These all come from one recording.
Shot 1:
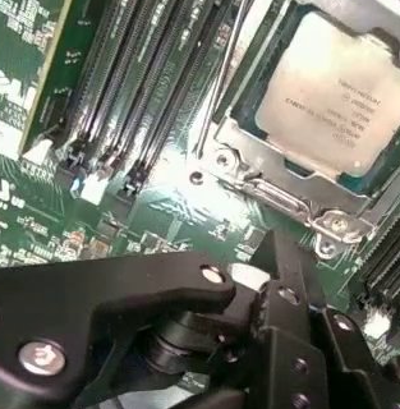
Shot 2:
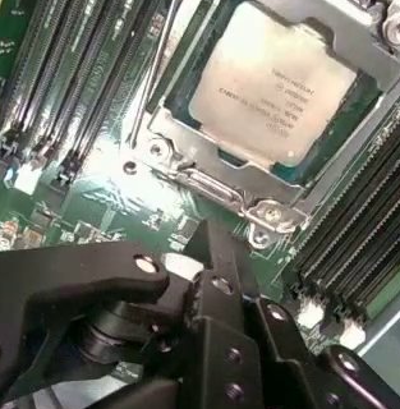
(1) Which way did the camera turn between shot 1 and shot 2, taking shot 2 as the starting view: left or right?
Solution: left
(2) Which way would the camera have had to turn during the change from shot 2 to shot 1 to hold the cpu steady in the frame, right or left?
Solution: right
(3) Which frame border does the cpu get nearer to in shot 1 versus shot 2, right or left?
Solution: right
